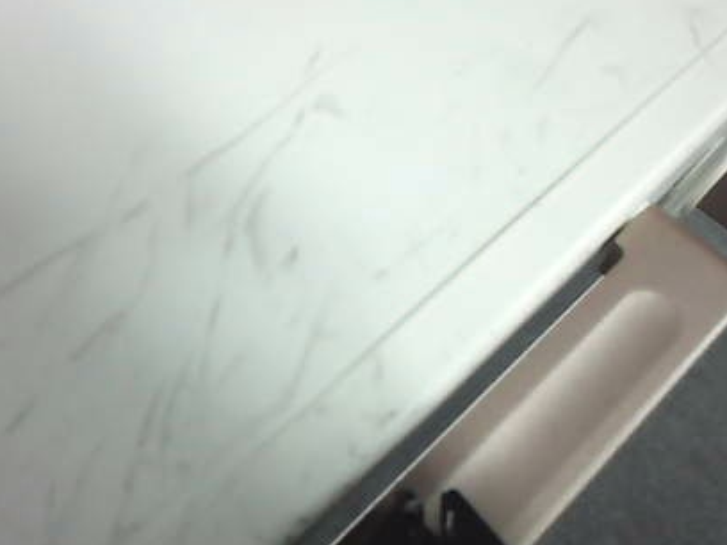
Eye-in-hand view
Measured in 3D, the distance from the point at (629, 38) to the handle at pixel (596, 392) is 7 centimeters.
From the viewpoint of this photo, the handle at pixel (596, 392) is 14 centimeters away.
Seen from the camera, the point at (173, 403) lies at a depth of 12 centimeters.
The straight-line distance between the point at (120, 134) and the point at (173, 403) is 5 centimeters.
The distance of the point at (143, 520) from the point at (241, 316) is about 3 centimeters.
Comparing the point at (120, 134) with the point at (143, 520), the nearer to the camera is the point at (143, 520).
